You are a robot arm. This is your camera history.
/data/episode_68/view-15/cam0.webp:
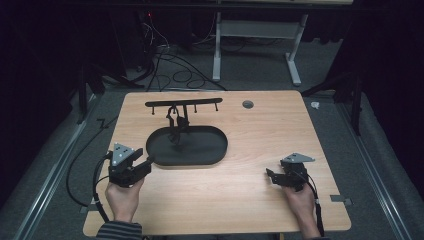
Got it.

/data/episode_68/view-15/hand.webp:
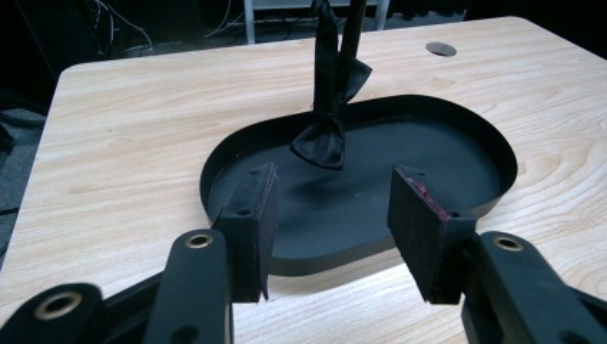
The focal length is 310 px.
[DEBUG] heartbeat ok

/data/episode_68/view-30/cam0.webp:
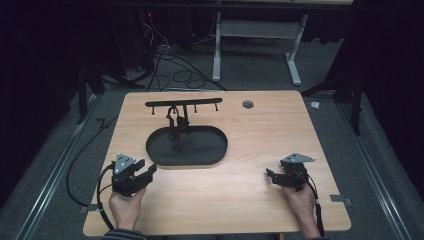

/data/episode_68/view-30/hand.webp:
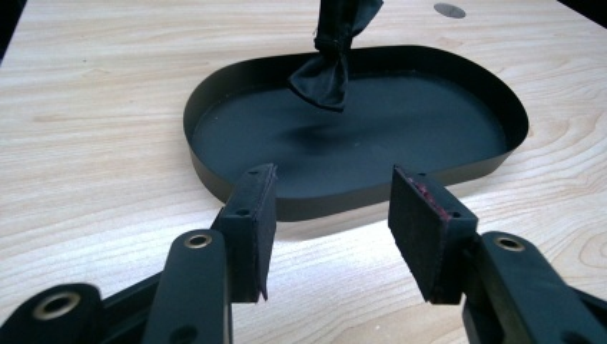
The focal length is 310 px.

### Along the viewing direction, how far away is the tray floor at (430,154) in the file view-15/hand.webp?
About 329 millimetres

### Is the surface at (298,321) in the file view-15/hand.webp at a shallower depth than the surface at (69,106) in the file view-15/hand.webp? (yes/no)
Yes

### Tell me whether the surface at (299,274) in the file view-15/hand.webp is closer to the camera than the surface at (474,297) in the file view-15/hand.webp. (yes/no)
No

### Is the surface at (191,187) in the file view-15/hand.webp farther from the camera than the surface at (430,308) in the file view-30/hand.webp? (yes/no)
Yes

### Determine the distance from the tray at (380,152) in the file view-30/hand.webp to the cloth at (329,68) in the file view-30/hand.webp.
About 81 millimetres

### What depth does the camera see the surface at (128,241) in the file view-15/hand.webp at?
About 247 millimetres

